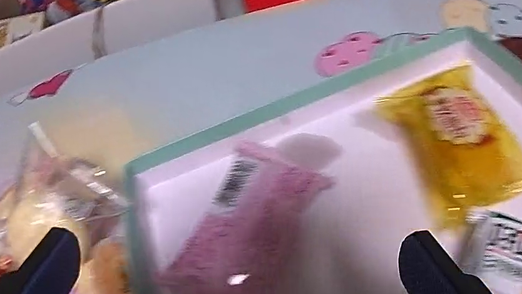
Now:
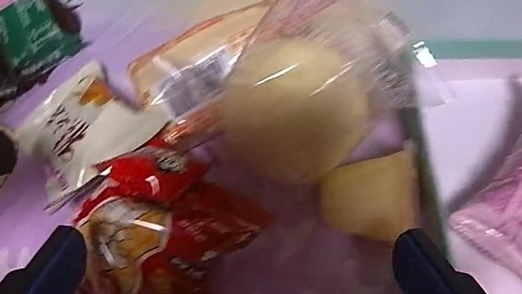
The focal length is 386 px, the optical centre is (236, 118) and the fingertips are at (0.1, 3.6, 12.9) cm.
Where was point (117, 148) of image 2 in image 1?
out of view
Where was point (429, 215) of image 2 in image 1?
[130, 285]
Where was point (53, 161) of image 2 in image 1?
out of view
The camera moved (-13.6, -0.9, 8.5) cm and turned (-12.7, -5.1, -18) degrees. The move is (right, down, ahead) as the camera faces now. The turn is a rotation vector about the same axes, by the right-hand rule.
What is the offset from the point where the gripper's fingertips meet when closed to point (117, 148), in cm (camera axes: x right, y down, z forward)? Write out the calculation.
Match in image 1: out of view, so can't triangulate
Depth by eye ≈ 15.6 cm
Right of the camera ≈ -5.0 cm
Down from the camera ≈ 1.3 cm
From the fingertips = (right, down, depth) - fingertips = (-5.0, 1.3, 15.6) - (0.1, 3.6, 12.9) = (-5.1, -2.3, 2.7) cm
Would the fingertips close on that exact spot? no
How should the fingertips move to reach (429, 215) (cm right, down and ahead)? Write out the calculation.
Match in image 1: (130, 285)
Lens distortion: too large to triangulate
Depth by eye ≈ 14.5 cm
Right of the camera ≈ 8.2 cm
Down from the camera ≈ 4.1 cm
From the fingertips = (right, down, depth) - fingertips = (8.2, 4.1, 14.5) - (0.1, 3.6, 12.9) = (8.1, 0.5, 1.6) cm
Would the fingertips close on that exact spot? no
